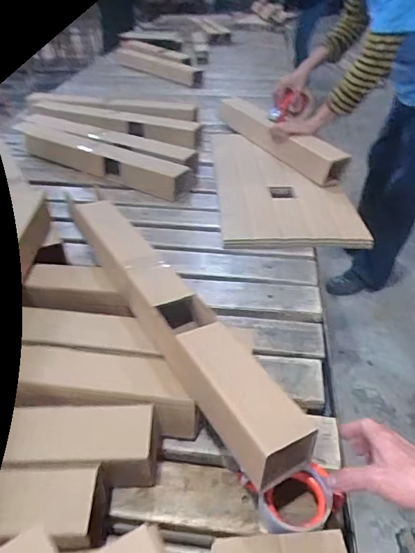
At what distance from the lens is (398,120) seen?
51.73 inches

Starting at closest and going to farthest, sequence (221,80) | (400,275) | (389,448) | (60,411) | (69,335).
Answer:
1. (389,448)
2. (60,411)
3. (69,335)
4. (400,275)
5. (221,80)

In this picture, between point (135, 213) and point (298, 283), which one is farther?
point (135, 213)

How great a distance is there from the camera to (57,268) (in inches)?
31.10

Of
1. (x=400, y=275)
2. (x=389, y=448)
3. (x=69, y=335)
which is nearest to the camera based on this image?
(x=389, y=448)

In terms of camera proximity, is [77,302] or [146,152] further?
[146,152]

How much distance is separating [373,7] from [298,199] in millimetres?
503

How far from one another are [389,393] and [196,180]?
883mm

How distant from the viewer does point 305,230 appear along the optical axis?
1.207 metres

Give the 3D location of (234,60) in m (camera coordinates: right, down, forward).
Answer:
(0.151, -1.189, 2.376)

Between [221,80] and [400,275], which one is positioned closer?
[400,275]

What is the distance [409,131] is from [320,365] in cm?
96.3

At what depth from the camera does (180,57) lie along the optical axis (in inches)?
82.38

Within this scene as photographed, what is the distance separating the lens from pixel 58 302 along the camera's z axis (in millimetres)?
774

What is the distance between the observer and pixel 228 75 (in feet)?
7.060

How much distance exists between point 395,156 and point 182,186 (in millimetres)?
748

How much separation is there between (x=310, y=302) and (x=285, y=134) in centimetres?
66.5

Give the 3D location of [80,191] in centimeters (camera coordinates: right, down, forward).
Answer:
(-35.3, -23.7, 119.6)

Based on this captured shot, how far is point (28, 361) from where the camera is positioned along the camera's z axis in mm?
620

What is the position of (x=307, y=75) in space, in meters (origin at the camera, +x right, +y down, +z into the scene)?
(0.314, -0.635, 1.359)

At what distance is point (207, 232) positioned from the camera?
3.415ft

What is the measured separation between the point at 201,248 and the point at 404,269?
117.1 centimetres

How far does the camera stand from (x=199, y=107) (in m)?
1.755
